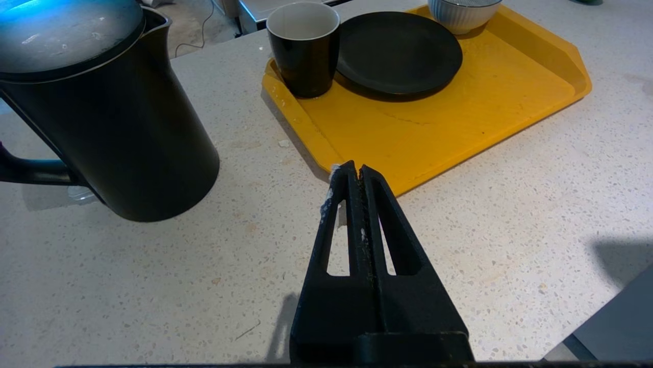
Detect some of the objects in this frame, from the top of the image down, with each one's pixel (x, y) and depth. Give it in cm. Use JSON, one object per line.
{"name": "black cup", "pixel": [304, 37], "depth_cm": 45.1}
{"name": "black plate", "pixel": [394, 53], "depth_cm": 50.9}
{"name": "yellow tray", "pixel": [514, 73], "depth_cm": 49.5}
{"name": "black kettle", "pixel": [96, 80], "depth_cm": 23.6}

